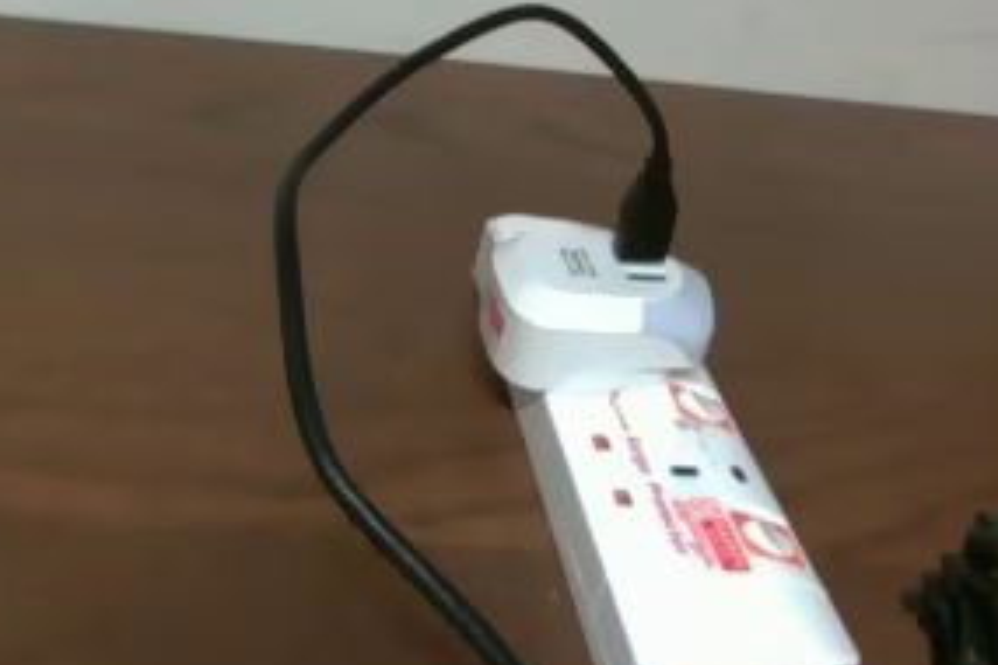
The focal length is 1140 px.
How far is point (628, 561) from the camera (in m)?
0.290
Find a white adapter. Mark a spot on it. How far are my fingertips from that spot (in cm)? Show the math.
Where the fingertips would meet: pixel (344, 639), depth ≈ 9.5 cm
White adapter: pixel (726, 659), depth ≈ 26.7 cm
Ahead = object depth - fingertip depth = 26.7 - 9.5 = 17.2 cm
Right of the fingertips ≈ 9.0 cm
Down from the fingertips ≈ 6.9 cm
Total distance = sqrt(ahead^2 + right^2 + down^2) = sqrt(17.2^2 + 9.0^2 + 6.9^2) = 20.6 cm
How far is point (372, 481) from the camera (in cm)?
33.5
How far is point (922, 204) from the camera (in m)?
0.545
